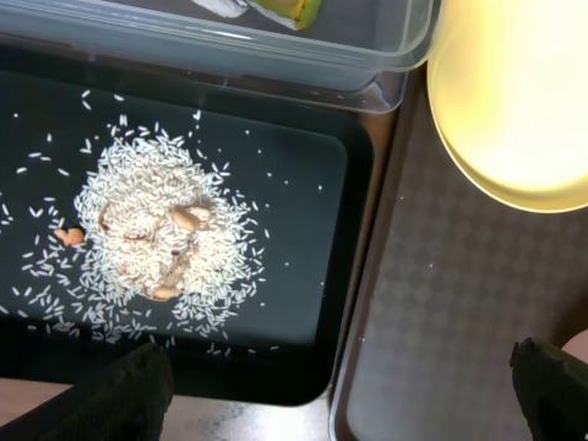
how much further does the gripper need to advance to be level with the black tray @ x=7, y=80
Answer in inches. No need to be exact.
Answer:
~7 in.
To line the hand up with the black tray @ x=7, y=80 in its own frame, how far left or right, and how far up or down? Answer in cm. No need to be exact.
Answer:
Left 21 cm and up 4 cm.
